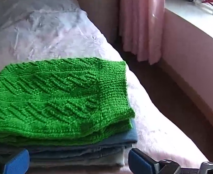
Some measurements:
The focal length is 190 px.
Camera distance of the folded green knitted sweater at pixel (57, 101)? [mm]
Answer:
I'd estimate 332 mm.
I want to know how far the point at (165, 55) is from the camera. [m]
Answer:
Roughly 1.329 m.
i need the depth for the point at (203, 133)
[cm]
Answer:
It's about 102.9 cm away.
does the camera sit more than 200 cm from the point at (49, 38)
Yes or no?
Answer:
no
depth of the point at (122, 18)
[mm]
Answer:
1424 mm from the camera.
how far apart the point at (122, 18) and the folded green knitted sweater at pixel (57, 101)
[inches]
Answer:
They're about 48.7 in apart.
